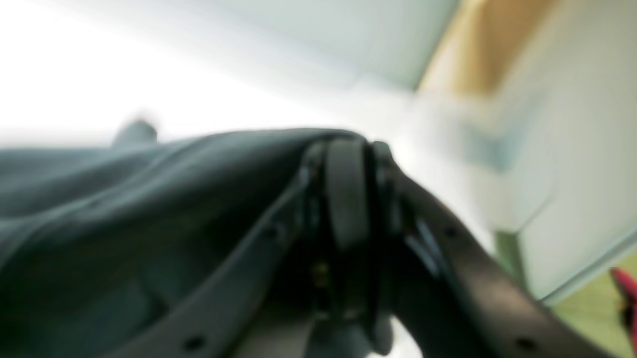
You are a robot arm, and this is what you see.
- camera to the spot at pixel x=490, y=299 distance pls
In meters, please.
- 0.062m.
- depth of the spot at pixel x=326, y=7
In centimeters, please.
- 61.2cm.
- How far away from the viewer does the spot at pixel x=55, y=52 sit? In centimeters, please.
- 53.1cm.
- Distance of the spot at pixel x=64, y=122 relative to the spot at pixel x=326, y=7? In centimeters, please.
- 36.4cm.
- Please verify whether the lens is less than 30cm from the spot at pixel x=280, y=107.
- No.
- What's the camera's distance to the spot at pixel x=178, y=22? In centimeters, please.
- 63.2cm.
